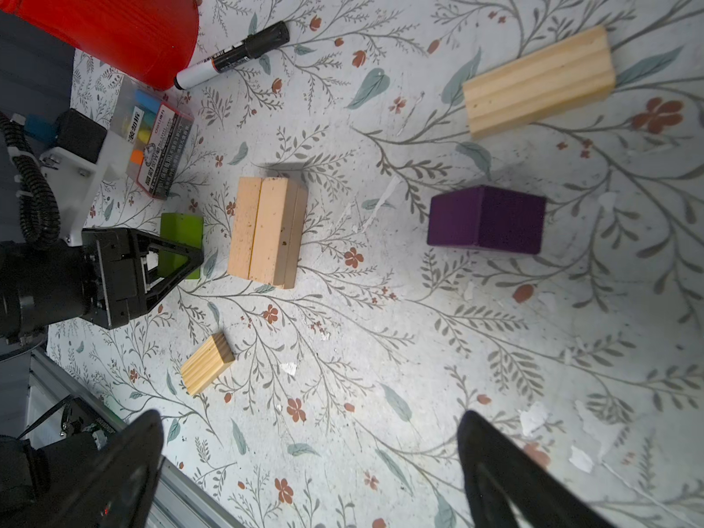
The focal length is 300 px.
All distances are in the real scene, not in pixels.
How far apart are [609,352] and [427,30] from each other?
0.658 ft

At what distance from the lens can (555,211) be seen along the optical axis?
0.172 m

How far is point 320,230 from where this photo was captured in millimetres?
230

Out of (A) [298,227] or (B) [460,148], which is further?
(A) [298,227]

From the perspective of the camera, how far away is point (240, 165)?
0.876 ft

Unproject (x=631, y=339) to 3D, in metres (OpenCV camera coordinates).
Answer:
(0.128, 0.033, 0.159)

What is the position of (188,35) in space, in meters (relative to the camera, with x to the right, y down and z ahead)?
(-0.175, -0.229, 0.291)

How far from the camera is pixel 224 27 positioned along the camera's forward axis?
0.920 feet

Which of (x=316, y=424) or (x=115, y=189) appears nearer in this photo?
(x=316, y=424)

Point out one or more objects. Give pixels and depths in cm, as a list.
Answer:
- green block (179, 225): 26.7 cm
- grooved brick (208, 364): 25.9 cm
- purple block (487, 218): 15.9 cm

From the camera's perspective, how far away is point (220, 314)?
0.274 m

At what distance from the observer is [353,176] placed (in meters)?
0.219

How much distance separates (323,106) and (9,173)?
0.597m

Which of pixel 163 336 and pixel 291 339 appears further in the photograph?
pixel 163 336

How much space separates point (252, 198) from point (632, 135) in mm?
219

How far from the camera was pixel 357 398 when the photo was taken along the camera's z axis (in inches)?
8.44

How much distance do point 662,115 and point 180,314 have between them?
0.374 meters

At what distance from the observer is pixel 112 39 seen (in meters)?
0.247
